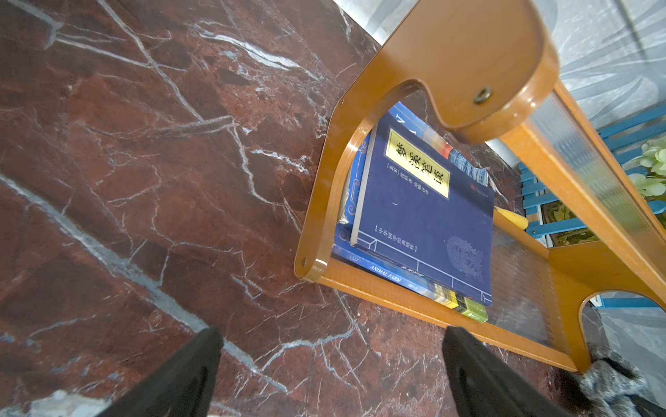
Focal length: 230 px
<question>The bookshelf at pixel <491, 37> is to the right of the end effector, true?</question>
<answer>Yes.</answer>
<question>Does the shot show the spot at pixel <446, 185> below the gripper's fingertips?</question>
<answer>No.</answer>
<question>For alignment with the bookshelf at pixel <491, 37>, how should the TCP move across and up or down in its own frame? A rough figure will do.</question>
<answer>It's 3 in right and 4 in up.</answer>
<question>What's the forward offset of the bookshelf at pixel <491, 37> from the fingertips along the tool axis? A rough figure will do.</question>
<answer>Around 2 in forward.</answer>
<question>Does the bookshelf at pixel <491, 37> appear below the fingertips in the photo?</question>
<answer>No.</answer>
